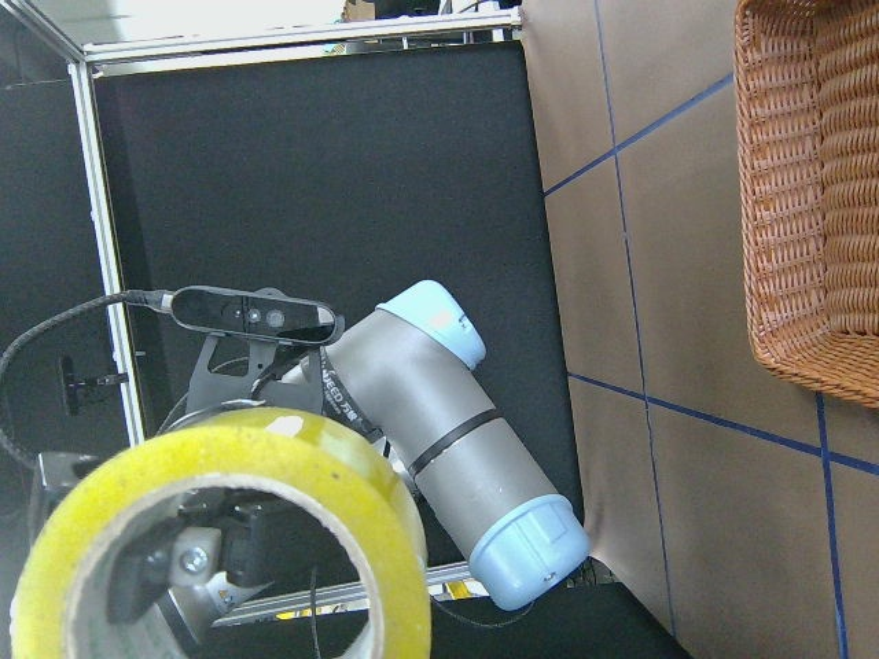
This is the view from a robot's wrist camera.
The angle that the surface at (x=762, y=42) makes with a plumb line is 22 deg.
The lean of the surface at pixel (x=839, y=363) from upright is 24 deg.
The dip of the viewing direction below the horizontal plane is 7 deg.
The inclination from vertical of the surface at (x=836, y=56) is 88 deg.
